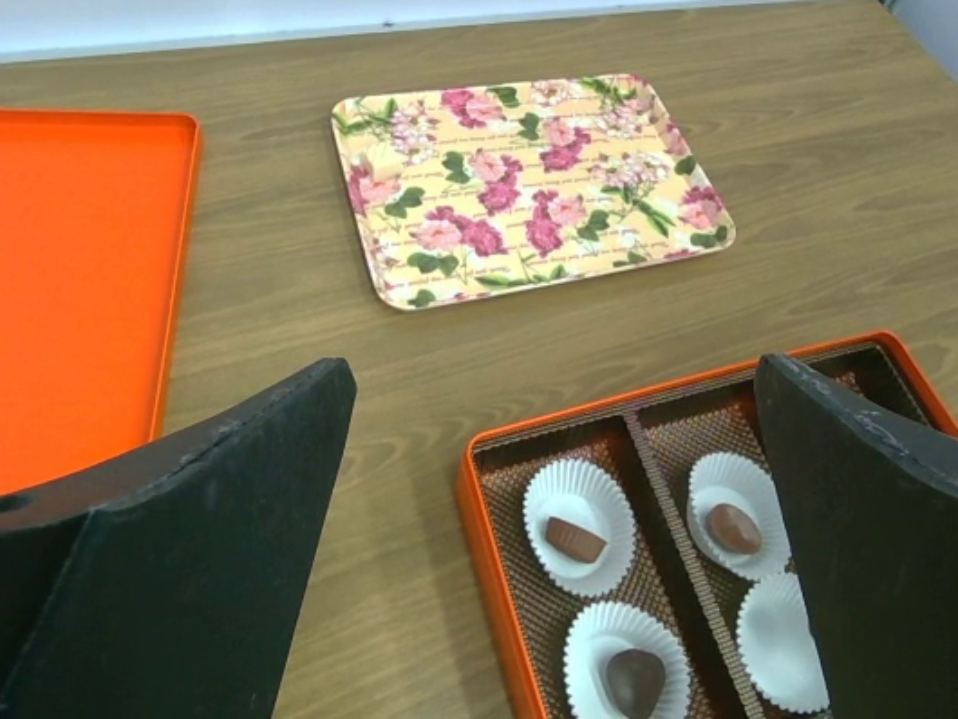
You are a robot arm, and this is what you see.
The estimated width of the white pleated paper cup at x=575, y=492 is 2.4 inches.
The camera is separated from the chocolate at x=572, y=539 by 16.3 inches.
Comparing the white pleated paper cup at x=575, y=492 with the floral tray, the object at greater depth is the floral tray.
